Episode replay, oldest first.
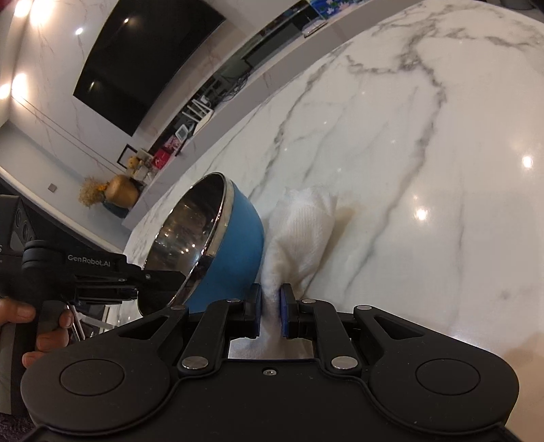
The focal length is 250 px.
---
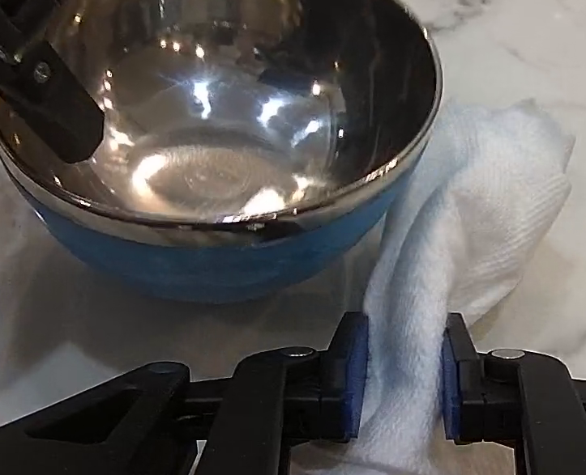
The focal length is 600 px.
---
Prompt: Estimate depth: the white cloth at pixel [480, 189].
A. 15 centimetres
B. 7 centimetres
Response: A

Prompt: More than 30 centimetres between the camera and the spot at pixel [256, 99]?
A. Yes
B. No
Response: B

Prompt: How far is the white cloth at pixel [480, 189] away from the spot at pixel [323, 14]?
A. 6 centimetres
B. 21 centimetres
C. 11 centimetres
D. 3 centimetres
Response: C

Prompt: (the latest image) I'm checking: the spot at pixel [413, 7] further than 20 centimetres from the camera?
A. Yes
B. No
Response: A

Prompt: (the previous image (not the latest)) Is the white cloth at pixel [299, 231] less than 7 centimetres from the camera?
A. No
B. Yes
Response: A

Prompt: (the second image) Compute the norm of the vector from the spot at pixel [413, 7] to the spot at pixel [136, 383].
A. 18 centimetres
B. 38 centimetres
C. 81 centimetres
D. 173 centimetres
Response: B

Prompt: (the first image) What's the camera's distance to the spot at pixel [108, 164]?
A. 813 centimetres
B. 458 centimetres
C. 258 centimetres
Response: C

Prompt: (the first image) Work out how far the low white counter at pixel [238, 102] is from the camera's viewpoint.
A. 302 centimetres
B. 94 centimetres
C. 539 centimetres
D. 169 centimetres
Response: D

